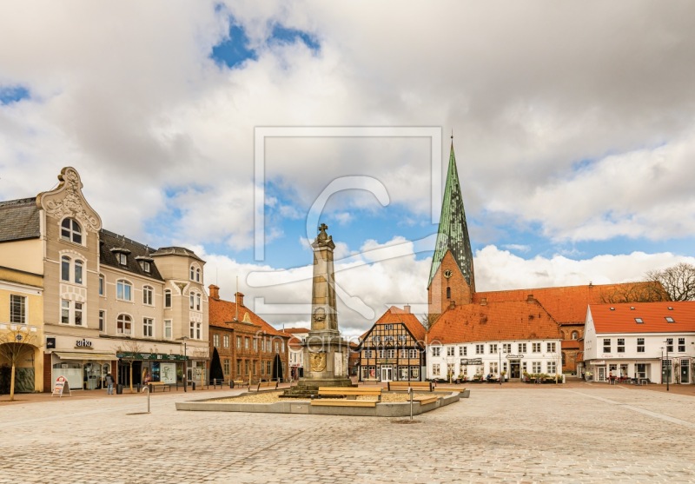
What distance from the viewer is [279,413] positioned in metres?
19.3

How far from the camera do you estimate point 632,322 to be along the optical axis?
2349 inches

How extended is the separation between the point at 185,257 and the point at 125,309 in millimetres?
8134

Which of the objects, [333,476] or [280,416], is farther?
[280,416]

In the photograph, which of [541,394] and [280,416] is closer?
[280,416]

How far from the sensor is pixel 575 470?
30.1ft

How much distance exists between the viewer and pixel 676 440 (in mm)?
13062

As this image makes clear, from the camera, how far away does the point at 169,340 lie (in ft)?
164

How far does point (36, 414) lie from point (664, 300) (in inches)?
2910

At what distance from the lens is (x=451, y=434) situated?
44.6ft

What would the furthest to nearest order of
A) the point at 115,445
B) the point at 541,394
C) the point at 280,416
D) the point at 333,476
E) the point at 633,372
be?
the point at 633,372
the point at 541,394
the point at 280,416
the point at 115,445
the point at 333,476

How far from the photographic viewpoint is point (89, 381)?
40.0m

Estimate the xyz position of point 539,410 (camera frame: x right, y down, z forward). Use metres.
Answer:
(6.90, 6.04, 21.41)

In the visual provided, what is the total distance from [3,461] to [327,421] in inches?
330

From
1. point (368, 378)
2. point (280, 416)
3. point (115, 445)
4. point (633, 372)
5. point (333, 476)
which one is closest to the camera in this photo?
point (333, 476)

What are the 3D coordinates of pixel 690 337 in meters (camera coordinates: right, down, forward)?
(32.73, 9.13, 57.03)

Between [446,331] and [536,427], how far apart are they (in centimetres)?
5502

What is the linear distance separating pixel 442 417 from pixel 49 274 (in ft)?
93.3

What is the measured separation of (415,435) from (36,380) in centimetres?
2959

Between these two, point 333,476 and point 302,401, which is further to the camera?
point 302,401

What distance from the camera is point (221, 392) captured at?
124 ft

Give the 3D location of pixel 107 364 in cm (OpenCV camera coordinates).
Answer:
(-1688, 861, 4197)

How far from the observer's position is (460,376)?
62.8 metres
